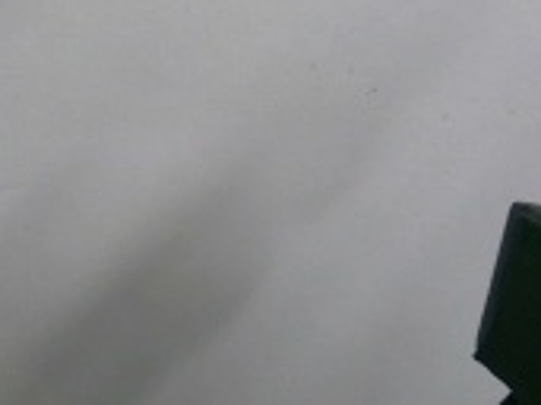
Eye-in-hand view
The distance between the lens and the point at x=33, y=93 is 0.128 m.
The point at x=166, y=1 is at a depth of 0.134 m.
From the viewpoint of this photo, the point at x=447, y=131 is 0.154 m away.
Along the camera's viewing axis, the point at x=42, y=390 is 0.134 m out.
The point at x=539, y=52 sits 0.158 m from the camera.
The camera sees the point at x=232, y=330 at a depth of 0.145 m.
